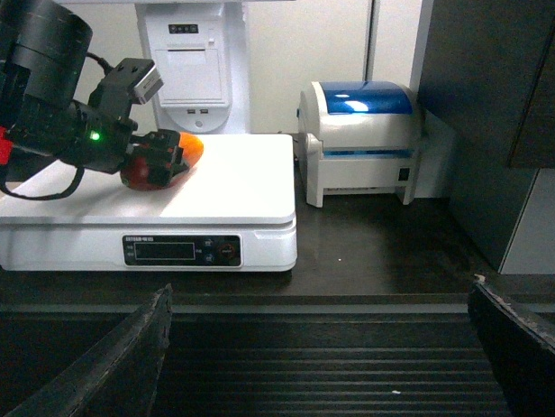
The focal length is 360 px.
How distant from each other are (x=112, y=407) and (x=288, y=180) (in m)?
0.41

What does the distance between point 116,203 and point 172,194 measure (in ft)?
0.20

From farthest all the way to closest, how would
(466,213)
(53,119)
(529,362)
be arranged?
(466,213) → (53,119) → (529,362)

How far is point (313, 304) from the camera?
413 millimetres

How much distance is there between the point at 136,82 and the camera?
14.10 inches

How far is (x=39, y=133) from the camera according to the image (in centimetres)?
27.9

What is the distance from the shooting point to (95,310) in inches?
16.53

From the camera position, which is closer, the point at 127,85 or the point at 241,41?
the point at 127,85

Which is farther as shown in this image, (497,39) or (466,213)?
(466,213)

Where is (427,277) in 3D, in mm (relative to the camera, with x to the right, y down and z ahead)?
(179, 83, 430)

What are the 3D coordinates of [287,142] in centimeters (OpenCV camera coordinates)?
(1.7, -10.7, 59.5)

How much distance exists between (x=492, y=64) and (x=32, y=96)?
38.2 cm

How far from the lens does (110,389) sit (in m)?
0.07

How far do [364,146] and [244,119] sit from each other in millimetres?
269

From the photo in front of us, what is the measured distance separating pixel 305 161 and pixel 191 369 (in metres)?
0.34

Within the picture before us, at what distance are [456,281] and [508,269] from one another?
67mm

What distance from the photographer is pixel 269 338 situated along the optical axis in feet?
1.43

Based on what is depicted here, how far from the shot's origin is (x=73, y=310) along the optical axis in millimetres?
423

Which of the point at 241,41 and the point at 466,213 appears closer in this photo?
the point at 466,213

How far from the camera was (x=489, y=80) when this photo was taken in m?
0.34

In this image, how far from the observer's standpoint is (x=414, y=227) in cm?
53.0

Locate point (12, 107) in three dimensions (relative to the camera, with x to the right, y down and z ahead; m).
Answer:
(-0.188, -0.071, 0.263)

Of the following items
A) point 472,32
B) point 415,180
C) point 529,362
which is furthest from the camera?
point 415,180
